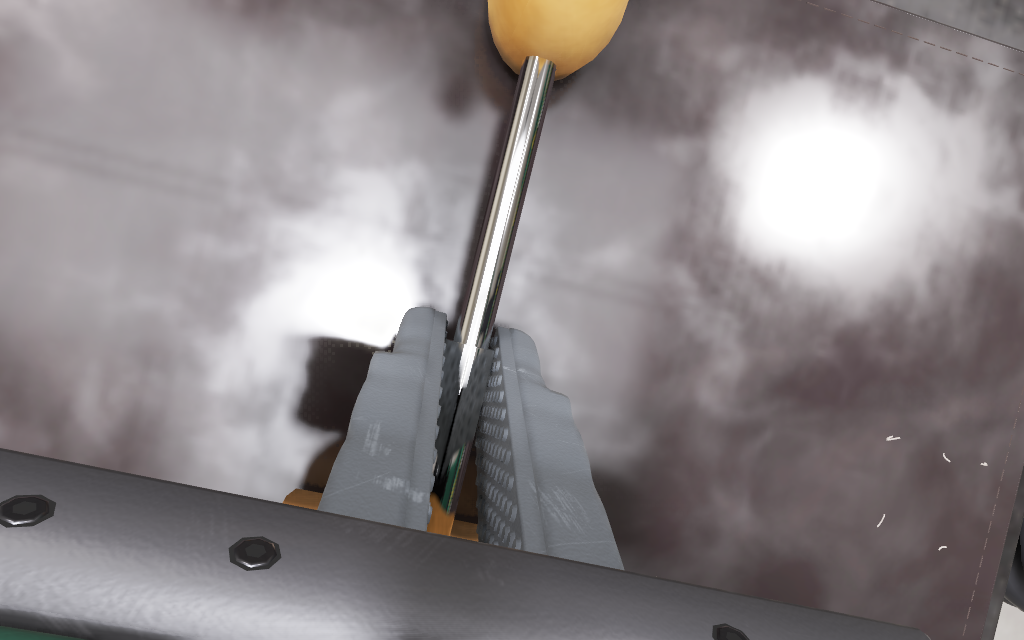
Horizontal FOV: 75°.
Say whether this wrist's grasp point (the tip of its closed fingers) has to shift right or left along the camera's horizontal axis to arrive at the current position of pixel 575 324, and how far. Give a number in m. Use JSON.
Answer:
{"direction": "right", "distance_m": 0.033}

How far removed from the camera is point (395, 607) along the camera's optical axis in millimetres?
62

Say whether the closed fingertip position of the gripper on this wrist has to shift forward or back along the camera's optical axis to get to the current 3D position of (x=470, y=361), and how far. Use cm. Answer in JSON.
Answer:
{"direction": "back", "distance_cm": 2.3}

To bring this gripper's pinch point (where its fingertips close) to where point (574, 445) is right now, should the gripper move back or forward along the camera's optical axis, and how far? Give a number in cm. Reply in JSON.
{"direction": "back", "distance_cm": 5.8}

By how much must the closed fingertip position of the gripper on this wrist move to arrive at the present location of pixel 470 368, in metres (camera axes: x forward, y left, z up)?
(-0.023, -0.004, -0.001)

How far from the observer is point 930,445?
219 millimetres

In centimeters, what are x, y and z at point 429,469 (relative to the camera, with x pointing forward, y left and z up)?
(10.6, 1.3, -2.4)

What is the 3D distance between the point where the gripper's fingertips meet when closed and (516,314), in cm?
2.3

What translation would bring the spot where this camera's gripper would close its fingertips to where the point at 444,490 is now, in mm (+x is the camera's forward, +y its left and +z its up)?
(-23, 2, -31)

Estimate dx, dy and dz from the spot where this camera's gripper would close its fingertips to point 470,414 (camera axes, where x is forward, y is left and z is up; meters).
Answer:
(-0.021, -0.004, -0.013)

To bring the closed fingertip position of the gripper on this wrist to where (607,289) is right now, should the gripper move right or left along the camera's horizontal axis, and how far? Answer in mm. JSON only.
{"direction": "right", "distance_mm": 43}

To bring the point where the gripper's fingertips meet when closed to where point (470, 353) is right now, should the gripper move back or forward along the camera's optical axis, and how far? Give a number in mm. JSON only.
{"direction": "back", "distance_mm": 23}

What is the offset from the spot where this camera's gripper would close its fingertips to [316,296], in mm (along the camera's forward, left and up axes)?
(2, 41, 17)

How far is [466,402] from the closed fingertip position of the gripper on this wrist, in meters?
0.024

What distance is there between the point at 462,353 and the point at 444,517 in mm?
41

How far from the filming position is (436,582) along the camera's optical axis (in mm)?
67

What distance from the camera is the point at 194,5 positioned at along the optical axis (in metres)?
0.179

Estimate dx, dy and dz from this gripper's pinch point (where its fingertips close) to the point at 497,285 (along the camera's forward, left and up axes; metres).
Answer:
(-0.019, -0.010, 0.019)
